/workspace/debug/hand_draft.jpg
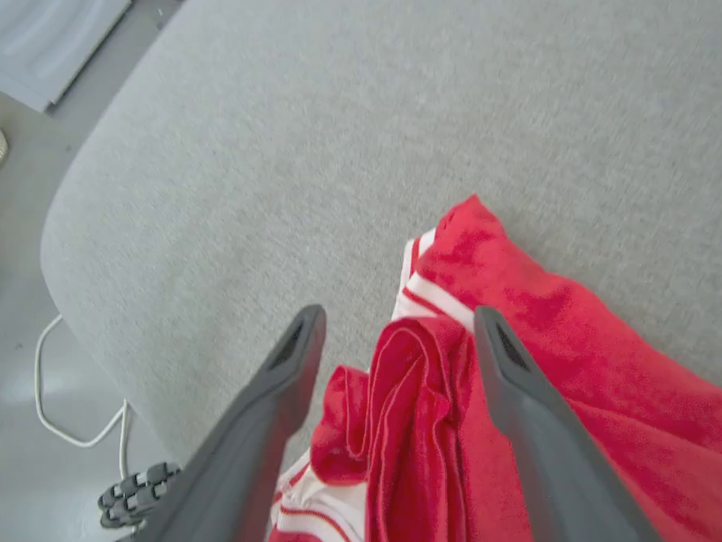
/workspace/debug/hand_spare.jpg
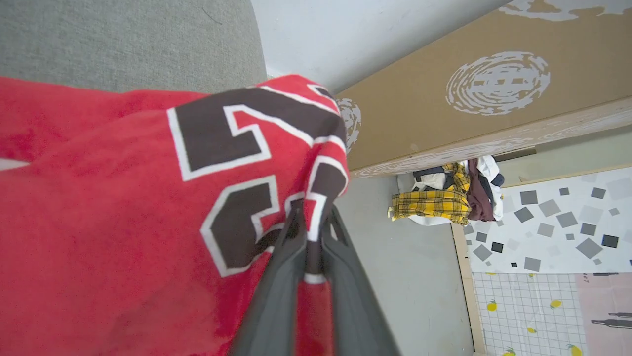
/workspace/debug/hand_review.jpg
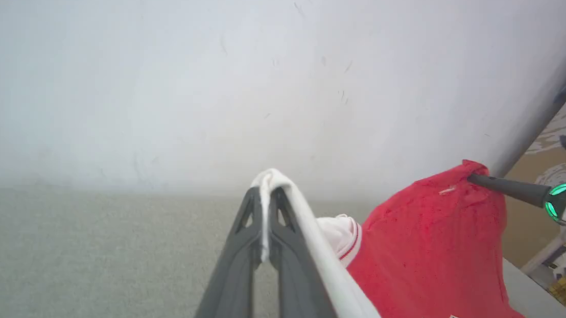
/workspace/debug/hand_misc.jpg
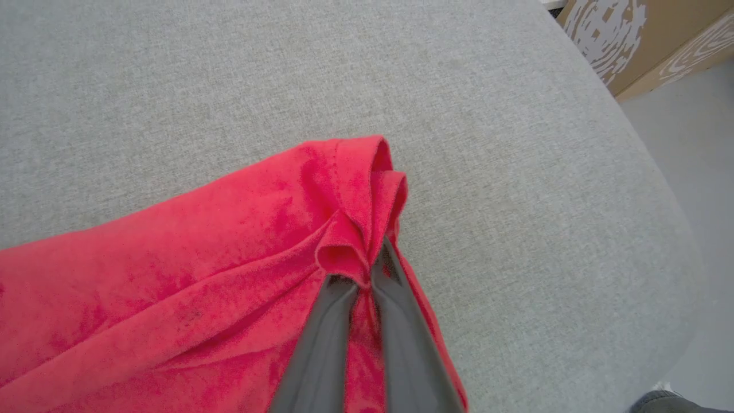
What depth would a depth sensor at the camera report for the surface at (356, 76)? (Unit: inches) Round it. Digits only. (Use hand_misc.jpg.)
7

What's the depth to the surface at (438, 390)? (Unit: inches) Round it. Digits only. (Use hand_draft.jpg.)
6

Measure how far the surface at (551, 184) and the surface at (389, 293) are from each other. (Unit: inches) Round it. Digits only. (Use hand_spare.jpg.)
41

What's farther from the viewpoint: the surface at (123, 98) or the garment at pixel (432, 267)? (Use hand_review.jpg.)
surface at (123, 98)

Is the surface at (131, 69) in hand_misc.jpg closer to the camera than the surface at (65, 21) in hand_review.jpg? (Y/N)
Y

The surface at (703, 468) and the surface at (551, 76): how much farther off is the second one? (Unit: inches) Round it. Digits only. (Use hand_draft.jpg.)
3

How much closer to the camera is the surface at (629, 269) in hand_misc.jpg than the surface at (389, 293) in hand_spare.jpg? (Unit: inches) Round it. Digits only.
31

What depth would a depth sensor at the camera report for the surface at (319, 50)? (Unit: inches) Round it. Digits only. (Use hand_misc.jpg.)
7

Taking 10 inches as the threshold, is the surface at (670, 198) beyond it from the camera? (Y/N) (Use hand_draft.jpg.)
N

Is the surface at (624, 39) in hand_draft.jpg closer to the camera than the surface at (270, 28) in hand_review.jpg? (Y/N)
Y

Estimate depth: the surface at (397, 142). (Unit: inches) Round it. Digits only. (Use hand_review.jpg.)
28

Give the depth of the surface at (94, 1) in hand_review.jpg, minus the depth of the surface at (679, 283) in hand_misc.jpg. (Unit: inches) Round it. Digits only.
6

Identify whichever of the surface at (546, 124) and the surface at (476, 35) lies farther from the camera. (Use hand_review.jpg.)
surface at (546, 124)

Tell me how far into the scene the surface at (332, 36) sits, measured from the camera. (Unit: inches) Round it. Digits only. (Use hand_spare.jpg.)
22

